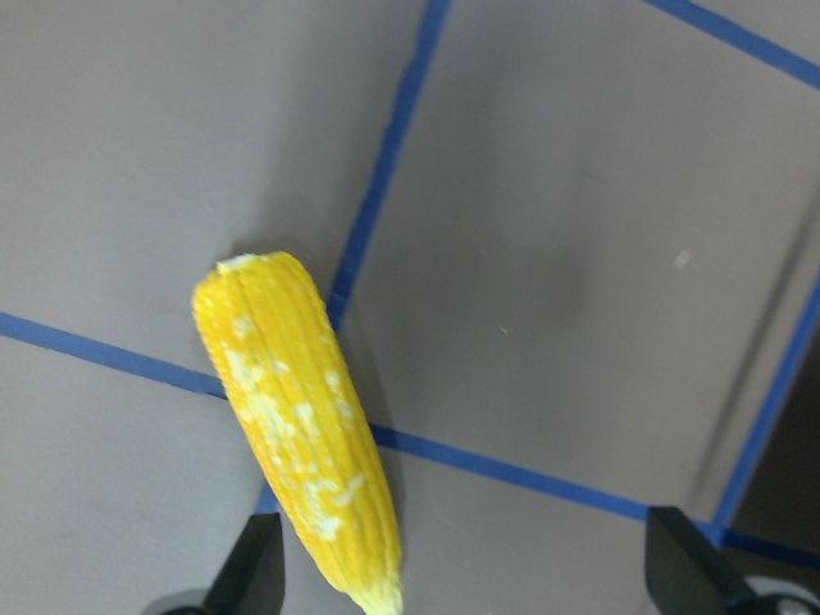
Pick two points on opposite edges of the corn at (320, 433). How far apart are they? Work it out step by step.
Physical size ≈ 4.9 cm
Edge pixels: (257, 460), (365, 415)
Size in the image = √((365 − 257)² + (460 − 415)²) = 117 px
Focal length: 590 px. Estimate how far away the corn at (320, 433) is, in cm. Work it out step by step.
Distance = focal length × physical size ÷ size in the image = 590 × 4.9 ÷ 117 = 24.7 cm
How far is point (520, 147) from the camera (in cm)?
28.1
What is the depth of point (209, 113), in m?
0.257
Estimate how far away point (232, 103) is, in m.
0.258
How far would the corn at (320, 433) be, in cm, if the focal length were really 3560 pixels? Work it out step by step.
Distance = focal length × physical size ÷ size in the image = 3560 × 4.9 ÷ 117 = 149.1 cm
